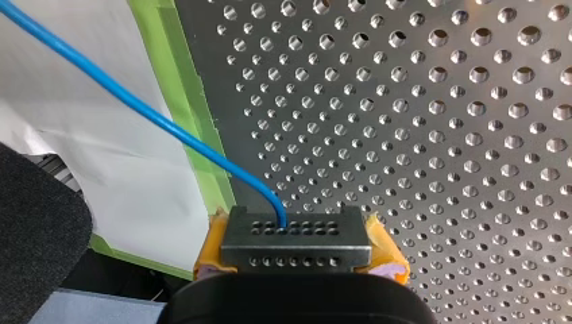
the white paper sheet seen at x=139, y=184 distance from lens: 44.4 centimetres
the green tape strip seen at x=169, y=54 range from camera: 29.2 centimetres
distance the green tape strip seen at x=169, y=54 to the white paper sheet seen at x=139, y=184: 19.6 centimetres
